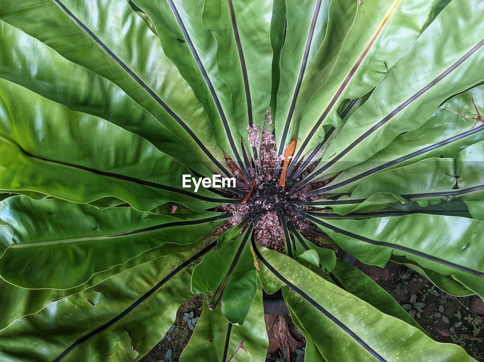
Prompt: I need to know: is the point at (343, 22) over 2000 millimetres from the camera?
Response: no

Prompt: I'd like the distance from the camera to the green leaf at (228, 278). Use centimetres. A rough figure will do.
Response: Its depth is about 72 centimetres.

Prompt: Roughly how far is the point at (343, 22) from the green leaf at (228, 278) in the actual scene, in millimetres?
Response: My estimate is 562 millimetres.

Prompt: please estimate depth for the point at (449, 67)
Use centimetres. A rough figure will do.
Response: Roughly 73 centimetres.

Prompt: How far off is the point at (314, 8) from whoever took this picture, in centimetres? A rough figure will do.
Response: Close to 79 centimetres.

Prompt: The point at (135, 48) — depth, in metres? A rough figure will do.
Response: 0.79 metres or so.

